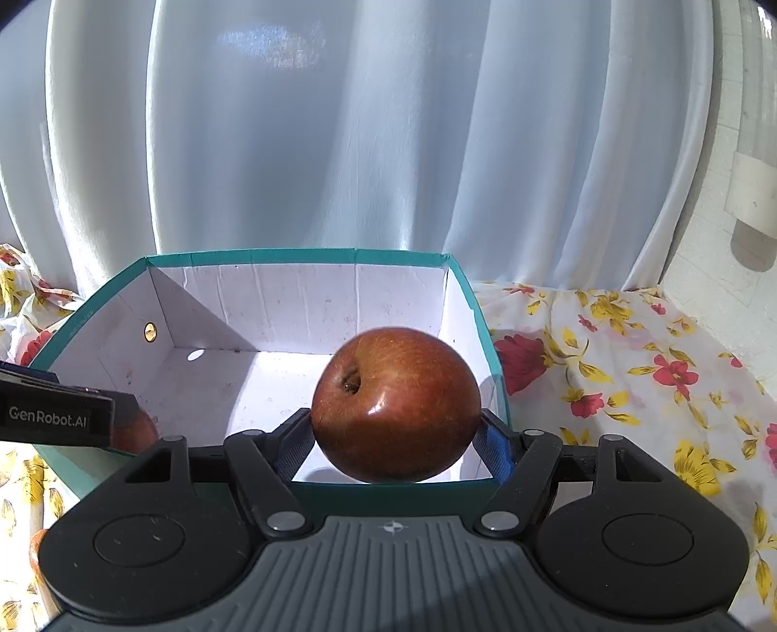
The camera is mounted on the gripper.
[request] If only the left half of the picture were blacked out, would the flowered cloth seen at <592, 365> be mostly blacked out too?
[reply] no
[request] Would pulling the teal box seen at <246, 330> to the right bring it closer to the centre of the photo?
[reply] yes
